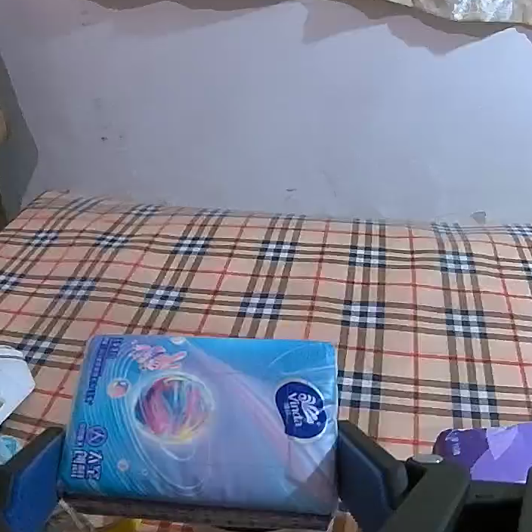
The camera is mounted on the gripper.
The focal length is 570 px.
A grasp on the blue tissue pack near column 219, row 431 requires a jaw opening of about 6.3 cm.
Ranking the blue tissue pack near column 219, row 431 and the purple pack near column 500, row 451 by depth, the farther comes out as the purple pack.
